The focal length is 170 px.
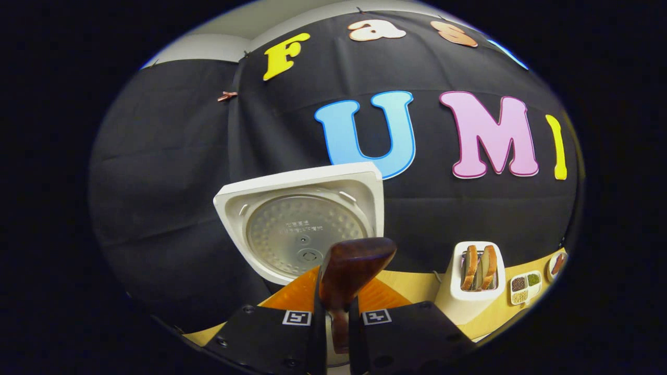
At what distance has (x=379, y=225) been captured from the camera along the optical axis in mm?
219

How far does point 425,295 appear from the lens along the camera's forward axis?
332 mm

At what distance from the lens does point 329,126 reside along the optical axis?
0.501m

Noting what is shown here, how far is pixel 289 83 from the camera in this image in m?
0.515

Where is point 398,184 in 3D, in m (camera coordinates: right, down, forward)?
(0.195, -0.024, 0.481)

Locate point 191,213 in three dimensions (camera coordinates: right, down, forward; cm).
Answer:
(-66.7, 11.7, 56.3)

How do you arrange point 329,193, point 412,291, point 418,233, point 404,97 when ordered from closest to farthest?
point 329,193
point 412,291
point 404,97
point 418,233

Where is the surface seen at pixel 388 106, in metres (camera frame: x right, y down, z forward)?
(0.164, -0.288, 0.425)

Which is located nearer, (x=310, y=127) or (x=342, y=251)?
(x=342, y=251)

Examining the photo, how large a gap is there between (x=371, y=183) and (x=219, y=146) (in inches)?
27.89

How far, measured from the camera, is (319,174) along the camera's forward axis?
0.634ft

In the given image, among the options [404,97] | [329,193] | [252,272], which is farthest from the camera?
[252,272]

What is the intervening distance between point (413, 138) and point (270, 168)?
51.8cm

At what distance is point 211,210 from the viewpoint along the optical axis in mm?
579

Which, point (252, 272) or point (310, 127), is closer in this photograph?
point (310, 127)

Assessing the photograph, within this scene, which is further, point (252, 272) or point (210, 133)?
point (252, 272)

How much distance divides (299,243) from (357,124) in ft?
1.383

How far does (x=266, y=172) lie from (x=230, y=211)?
46.0 cm

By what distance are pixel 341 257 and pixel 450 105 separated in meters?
0.559

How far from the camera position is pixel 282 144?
1.945 feet

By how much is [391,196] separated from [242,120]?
2.331ft

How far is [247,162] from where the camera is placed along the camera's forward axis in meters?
0.641

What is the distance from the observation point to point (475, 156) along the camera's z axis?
35.7 centimetres
